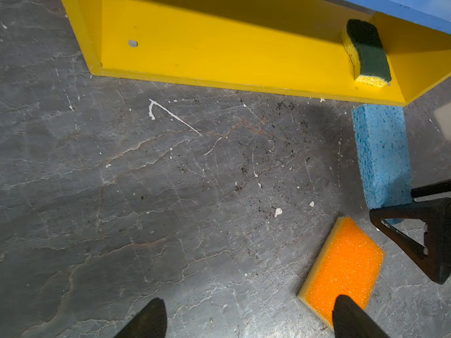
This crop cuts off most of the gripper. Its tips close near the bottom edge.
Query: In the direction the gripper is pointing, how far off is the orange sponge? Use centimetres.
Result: Around 12.7 centimeters
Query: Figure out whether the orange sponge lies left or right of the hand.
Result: Right
